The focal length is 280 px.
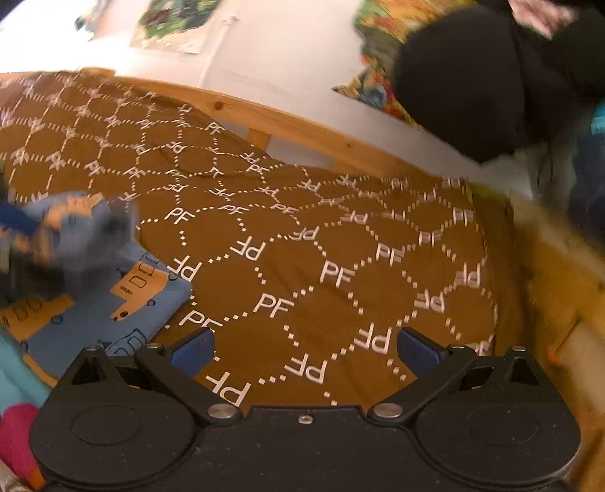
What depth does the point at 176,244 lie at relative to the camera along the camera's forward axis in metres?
0.281

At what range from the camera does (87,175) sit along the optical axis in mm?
308

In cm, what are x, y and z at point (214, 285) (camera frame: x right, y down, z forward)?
(-8.8, 2.3, 26.2)

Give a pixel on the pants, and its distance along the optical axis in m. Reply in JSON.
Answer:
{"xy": [124, 299], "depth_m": 0.197}

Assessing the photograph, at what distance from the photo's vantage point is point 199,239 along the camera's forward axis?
0.292 meters

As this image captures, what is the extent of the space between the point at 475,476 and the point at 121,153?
1.710 feet

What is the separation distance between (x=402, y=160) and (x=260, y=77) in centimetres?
35.6

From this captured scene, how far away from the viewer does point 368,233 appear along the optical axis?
1.054ft

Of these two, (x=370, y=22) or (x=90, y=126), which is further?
(x=370, y=22)

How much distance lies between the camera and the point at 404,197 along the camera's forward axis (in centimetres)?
41.8

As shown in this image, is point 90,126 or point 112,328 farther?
point 90,126

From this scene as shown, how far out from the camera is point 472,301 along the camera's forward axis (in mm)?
252

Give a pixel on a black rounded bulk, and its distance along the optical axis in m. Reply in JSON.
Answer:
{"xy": [472, 87], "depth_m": 0.259}

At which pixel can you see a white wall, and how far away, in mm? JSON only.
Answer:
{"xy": [287, 56], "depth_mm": 499}

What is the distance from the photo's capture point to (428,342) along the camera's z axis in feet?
0.331

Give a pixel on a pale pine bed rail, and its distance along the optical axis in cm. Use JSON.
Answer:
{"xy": [287, 120], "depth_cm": 50.1}

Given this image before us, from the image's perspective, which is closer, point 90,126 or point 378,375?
point 378,375

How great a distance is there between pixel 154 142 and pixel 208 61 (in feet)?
0.896

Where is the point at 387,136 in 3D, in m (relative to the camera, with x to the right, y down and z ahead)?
(0.174, -0.266, 0.546)

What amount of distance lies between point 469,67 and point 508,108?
71 mm

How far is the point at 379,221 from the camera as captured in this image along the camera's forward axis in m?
0.346
